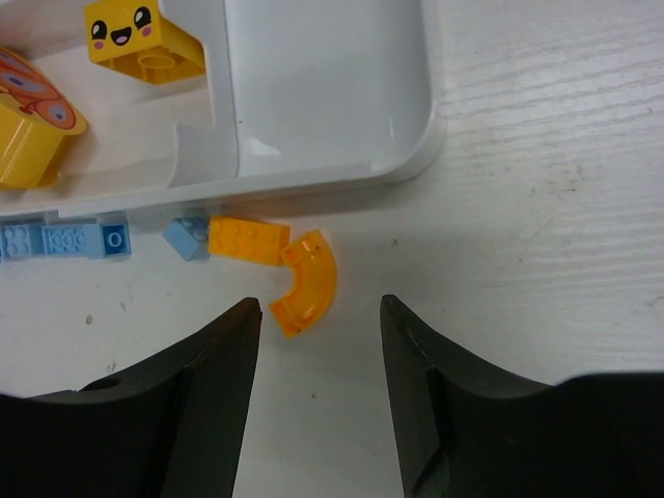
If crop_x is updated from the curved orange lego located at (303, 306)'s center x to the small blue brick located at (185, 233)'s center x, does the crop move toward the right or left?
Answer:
left
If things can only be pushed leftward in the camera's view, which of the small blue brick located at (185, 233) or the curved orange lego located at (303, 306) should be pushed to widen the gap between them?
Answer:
the small blue brick
